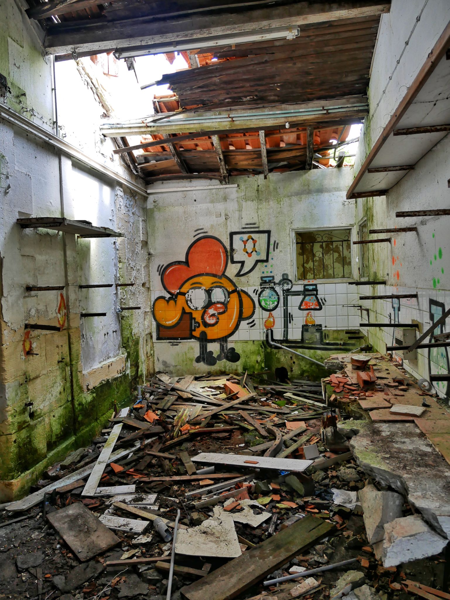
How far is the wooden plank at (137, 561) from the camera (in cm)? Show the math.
Edges: (105, 564), (170, 559)
Physical span: about 35.6 cm
Span in the image = sqrt((170 - 105)^2 + (564 - 559)^2) = 65 px
Focal length: about 420 px
Depth = focal length * physical span / span in the image = 420 * 35.6 / 65 = 230.0 cm
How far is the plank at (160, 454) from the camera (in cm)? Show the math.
Edges: (145, 451), (176, 457)
Physical span: about 27.0 cm
Span in the image = sqrt((176 - 145)^2 + (457 - 451)^2) = 32 px
Depth = focal length * physical span / span in the image = 420 * 27.0 / 32 = 354.4 cm
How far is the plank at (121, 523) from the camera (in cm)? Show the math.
Edges: (99, 517), (148, 525)
Physical span: about 31.5 cm
Span in the image = sqrt((148 - 99)^2 + (525 - 517)^2) = 50 px
Depth = focal length * physical span / span in the image = 420 * 31.5 / 50 = 264.6 cm
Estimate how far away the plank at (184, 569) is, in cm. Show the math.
Edges: (155, 564), (206, 575)
Physical span: about 27.1 cm
Span in the image = sqrt((206 - 155)^2 + (575 - 564)^2) = 52 px
Depth = focal length * physical span / span in the image = 420 * 27.1 / 52 = 218.9 cm
